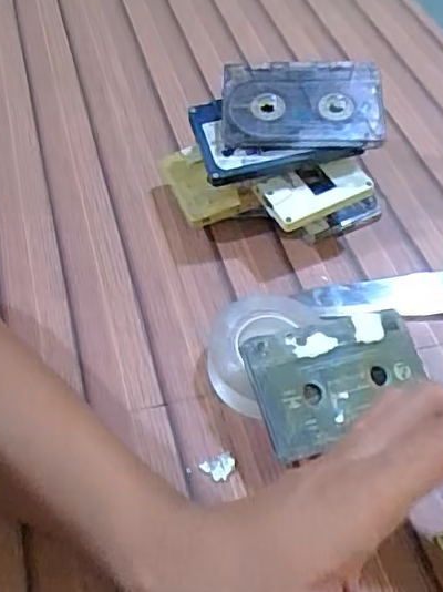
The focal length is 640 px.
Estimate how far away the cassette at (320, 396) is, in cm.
33.7
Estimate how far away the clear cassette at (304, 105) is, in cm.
40.5
